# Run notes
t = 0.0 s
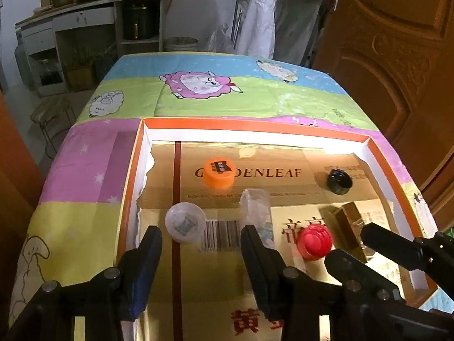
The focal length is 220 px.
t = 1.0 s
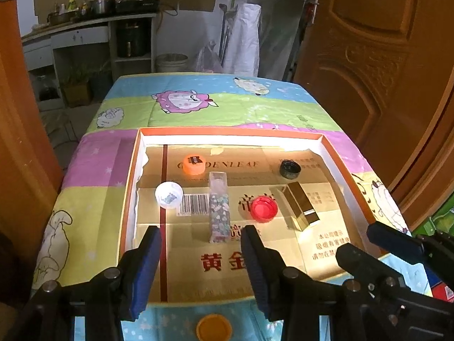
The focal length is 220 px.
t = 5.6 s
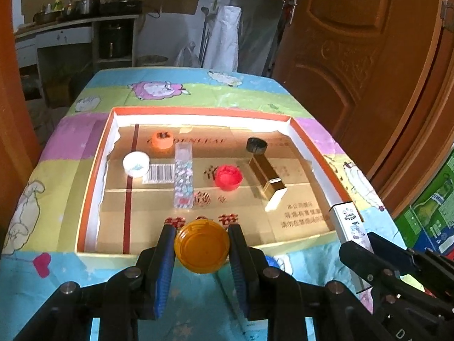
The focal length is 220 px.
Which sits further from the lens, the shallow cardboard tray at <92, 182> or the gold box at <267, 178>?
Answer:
gold box
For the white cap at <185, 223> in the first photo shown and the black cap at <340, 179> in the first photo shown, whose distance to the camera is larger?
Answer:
black cap
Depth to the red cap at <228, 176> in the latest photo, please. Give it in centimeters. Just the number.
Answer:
25.4
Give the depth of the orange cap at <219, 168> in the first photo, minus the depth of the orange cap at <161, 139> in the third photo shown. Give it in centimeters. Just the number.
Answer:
-8.4
